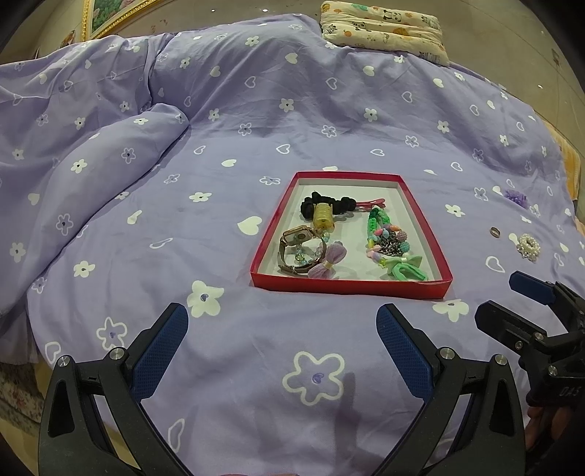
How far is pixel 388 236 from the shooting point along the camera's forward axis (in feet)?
0.84

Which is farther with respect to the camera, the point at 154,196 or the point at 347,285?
the point at 154,196

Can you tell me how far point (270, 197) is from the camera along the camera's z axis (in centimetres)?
38.9

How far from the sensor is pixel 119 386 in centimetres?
4.6

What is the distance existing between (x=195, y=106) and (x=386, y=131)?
602 millimetres

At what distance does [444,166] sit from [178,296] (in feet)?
2.09

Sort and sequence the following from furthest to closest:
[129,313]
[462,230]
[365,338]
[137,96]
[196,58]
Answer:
[137,96]
[196,58]
[462,230]
[129,313]
[365,338]

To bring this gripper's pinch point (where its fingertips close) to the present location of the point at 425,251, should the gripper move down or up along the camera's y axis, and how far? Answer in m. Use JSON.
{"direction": "up", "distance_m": 0.022}

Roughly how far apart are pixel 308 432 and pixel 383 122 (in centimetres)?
68.2

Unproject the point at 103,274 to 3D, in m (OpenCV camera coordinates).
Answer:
(-0.258, 0.047, 0.248)

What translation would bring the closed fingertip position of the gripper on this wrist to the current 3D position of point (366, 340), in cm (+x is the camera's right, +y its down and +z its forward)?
(6.3, 3.9, 1.8)

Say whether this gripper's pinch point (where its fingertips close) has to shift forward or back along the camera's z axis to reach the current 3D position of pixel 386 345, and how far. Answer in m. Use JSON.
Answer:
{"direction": "back", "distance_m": 0.037}

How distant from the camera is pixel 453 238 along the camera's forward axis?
0.27 metres

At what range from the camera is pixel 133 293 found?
228 mm

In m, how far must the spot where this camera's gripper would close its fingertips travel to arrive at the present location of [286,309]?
0.07

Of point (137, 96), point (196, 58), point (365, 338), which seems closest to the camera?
point (365, 338)

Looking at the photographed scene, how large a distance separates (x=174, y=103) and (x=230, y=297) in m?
0.75

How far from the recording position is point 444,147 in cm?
49.2

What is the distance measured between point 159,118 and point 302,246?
1.995 feet

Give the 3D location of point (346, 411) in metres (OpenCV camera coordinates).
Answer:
(0.043, 0.112, 0.113)

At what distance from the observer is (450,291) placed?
192 mm

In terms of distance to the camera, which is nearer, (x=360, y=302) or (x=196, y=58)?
(x=360, y=302)

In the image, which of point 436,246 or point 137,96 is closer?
point 436,246

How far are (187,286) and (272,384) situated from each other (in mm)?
141

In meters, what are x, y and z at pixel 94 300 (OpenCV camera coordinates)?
(-0.249, 0.078, 0.214)

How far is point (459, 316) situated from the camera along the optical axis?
14.6cm

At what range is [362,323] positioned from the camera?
164 millimetres
